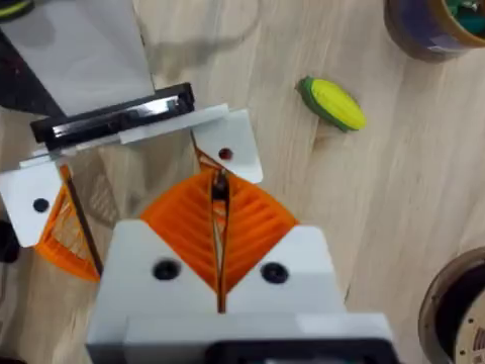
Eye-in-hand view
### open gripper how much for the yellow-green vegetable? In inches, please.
1.6 in

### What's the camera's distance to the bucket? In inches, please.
14.2 in

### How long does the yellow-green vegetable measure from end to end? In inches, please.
3.6 in

